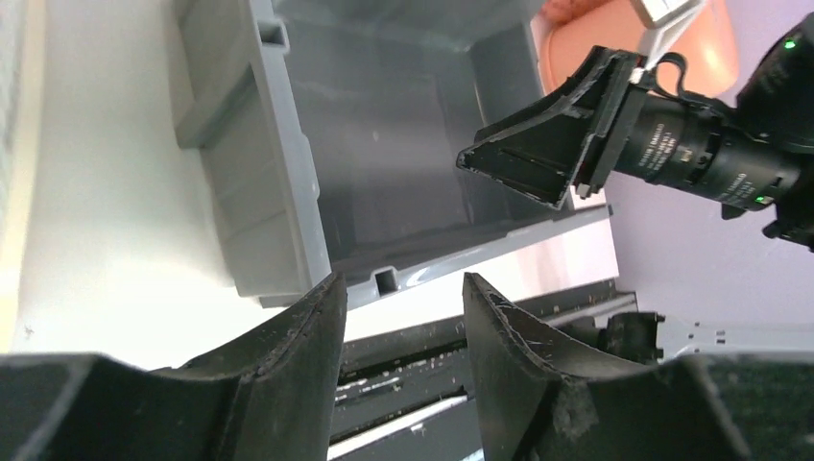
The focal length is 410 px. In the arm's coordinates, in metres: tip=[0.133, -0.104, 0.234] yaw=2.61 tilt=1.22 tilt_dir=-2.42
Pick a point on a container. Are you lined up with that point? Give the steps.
Container: pixel (348, 90)
Where the gripper would land if lowered straight down: (212, 305)
Offset right in the picture: about 0.114 m
Offset up in the picture: about 0.232 m
Picture right, in the arm's axes = (cos(yaw), sin(yaw)) = (cos(2.61), sin(2.61)) = (-0.862, 0.507)
Picture up, in the arm's axes = (-sin(yaw), cos(yaw)) = (-0.507, -0.862)
Move = offset right * picture right + offset up * picture up = 0.114 * (-0.862, 0.507) + 0.232 * (-0.507, -0.862) = (-0.216, -0.142) m
New position = tip + move = (0.133, -0.104) + (-0.216, -0.142) = (-0.083, -0.246) m
Length of the move = sqrt((-0.216)^2 + (-0.142)^2) = 0.258 m
Lined up (within 0.02 m)? 0.258 >= 0.02, so no
